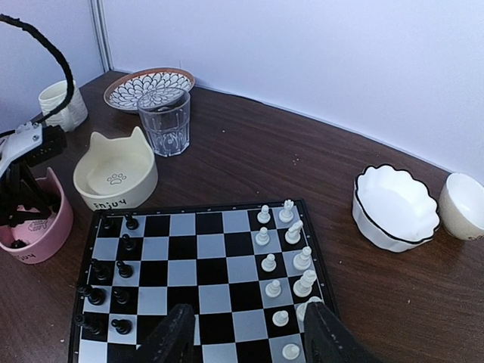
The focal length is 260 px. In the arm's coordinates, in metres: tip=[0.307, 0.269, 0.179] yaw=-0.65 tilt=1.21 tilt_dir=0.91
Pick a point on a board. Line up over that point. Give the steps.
Board: pixel (197, 256)
Where the gripper would land: (244, 356)
Gap right in the picture ~ -0.052 m
Gap up in the picture ~ 0.107 m
Picture right, in the arm's axes = (cos(yaw), sin(yaw)) = (cos(-0.65), sin(-0.65)) = (0.796, -0.605)
Picture up, in the arm's axes = (-sin(yaw), cos(yaw)) = (0.605, 0.796)
Move = gap right * picture right + gap up * picture up = -0.052 * (0.796, -0.605) + 0.107 * (0.605, 0.796) = (0.023, 0.117) m
Goal = tip + move = (0.307, 0.269) + (0.023, 0.117) = (0.330, 0.386) m
Length of the move = sqrt(0.023**2 + 0.117**2) = 0.119 m
Lined up before the move (within 0.02 m)? 0.119 >= 0.02, so no
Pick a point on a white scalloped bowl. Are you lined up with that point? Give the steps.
White scalloped bowl: pixel (395, 215)
Where the gripper would land: (244, 356)
Gap right in the picture ~ 0.226 m
Gap up in the picture ~ 0.175 m
Picture right, in the arm's axes = (cos(yaw), sin(yaw)) = (cos(-0.65), sin(-0.65)) = (0.796, -0.605)
Picture up, in the arm's axes = (-sin(yaw), cos(yaw)) = (0.605, 0.796)
Move = gap right * picture right + gap up * picture up = 0.226 * (0.796, -0.605) + 0.175 * (0.605, 0.796) = (0.286, 0.003) m
Goal = tip + move = (0.307, 0.269) + (0.286, 0.003) = (0.593, 0.272) m
Length of the move = sqrt(0.286**2 + 0.003**2) = 0.286 m
Lined up (within 0.02 m)? 0.286 >= 0.02, so no
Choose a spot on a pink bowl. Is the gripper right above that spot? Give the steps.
Pink bowl: pixel (44, 237)
Where the gripper would land: (244, 356)
Gap right in the picture ~ -0.248 m
Gap up in the picture ~ 0.097 m
Picture right, in the arm's axes = (cos(yaw), sin(yaw)) = (cos(-0.65), sin(-0.65)) = (0.796, -0.605)
Picture up, in the arm's axes = (-sin(yaw), cos(yaw)) = (0.605, 0.796)
Move = gap right * picture right + gap up * picture up = -0.248 * (0.796, -0.605) + 0.097 * (0.605, 0.796) = (-0.139, 0.227) m
Goal = tip + move = (0.307, 0.269) + (-0.139, 0.227) = (0.168, 0.496) m
Length of the move = sqrt((-0.139)**2 + 0.227**2) = 0.266 m
Lined up (within 0.02 m)? 0.266 >= 0.02, so no
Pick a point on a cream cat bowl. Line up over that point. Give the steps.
Cream cat bowl: pixel (116, 173)
Where the gripper would land: (244, 356)
Gap right in the picture ~ -0.196 m
Gap up in the picture ~ 0.237 m
Picture right, in the arm's axes = (cos(yaw), sin(yaw)) = (cos(-0.65), sin(-0.65)) = (0.796, -0.605)
Picture up, in the arm's axes = (-sin(yaw), cos(yaw)) = (0.605, 0.796)
Move = gap right * picture right + gap up * picture up = -0.196 * (0.796, -0.605) + 0.237 * (0.605, 0.796) = (-0.013, 0.307) m
Goal = tip + move = (0.307, 0.269) + (-0.013, 0.307) = (0.294, 0.576) m
Length of the move = sqrt((-0.013)**2 + 0.307**2) = 0.307 m
Lined up before the move (within 0.02 m)? 0.307 >= 0.02, so no
